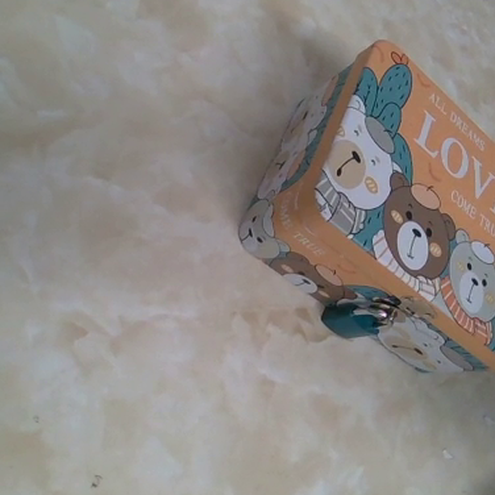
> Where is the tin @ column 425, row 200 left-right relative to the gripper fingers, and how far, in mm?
Right 97 millimetres.
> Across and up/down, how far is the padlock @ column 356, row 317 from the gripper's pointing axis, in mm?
Right 65 millimetres / down 99 millimetres.
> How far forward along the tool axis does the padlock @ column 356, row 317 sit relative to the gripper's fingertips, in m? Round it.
0.18 metres.
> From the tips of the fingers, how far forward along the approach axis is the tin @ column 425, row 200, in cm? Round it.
19 centimetres.
